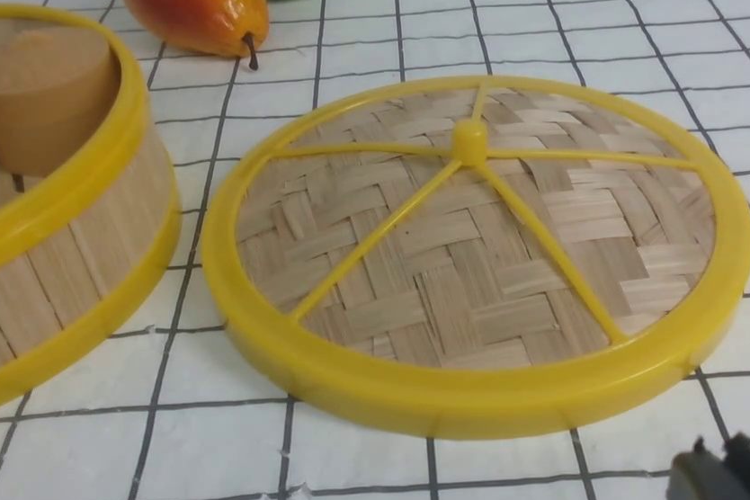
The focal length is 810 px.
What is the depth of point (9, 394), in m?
0.291
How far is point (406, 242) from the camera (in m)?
0.297
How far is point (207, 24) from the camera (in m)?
0.457
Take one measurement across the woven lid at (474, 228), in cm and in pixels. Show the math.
Actual span ≈ 18.5 cm
Edge pixels: (236, 228), (714, 228)
Span in pixels = 714 - 236 = 478 px
